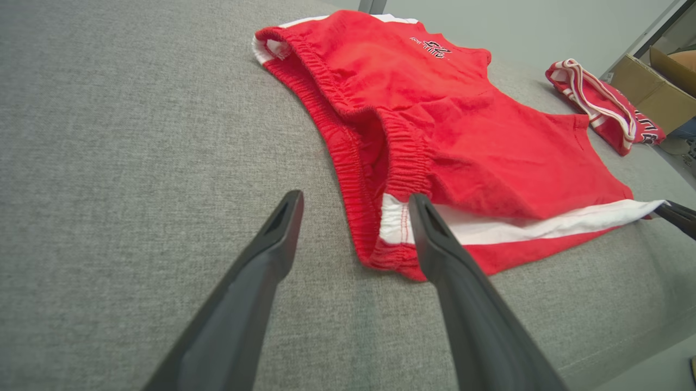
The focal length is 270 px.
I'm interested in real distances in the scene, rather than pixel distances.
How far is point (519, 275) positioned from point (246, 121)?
18.8cm

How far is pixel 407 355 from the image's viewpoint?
0.395ft

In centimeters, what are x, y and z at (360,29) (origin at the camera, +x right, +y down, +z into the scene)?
(1.2, -14.8, 24.3)

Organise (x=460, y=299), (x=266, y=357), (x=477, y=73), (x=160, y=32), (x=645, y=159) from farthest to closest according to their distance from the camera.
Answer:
1. (x=645, y=159)
2. (x=477, y=73)
3. (x=160, y=32)
4. (x=266, y=357)
5. (x=460, y=299)

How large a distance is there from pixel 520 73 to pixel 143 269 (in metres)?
0.464

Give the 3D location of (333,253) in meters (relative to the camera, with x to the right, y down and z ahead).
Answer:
(-0.007, 0.031, 0.130)

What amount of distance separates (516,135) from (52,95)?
12.44 inches

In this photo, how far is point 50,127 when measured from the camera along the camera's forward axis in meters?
0.117

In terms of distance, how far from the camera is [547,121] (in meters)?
0.251

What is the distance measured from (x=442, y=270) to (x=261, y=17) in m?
0.269

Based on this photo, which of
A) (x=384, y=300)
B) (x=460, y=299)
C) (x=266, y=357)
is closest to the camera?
(x=460, y=299)

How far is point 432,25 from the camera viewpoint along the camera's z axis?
0.691 meters

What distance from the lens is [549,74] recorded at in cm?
35.8

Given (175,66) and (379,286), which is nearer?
(379,286)

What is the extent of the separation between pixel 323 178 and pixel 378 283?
6.3 centimetres

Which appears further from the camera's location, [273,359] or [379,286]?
[379,286]

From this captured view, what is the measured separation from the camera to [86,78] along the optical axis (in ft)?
0.455

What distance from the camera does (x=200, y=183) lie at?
126 mm

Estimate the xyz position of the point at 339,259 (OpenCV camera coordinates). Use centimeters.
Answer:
(-0.4, 3.4, 13.0)

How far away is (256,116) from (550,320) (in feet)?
0.698

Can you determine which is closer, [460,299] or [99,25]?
[460,299]

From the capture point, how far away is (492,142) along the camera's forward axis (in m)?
0.212

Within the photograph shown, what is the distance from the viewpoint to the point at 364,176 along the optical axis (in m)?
0.152
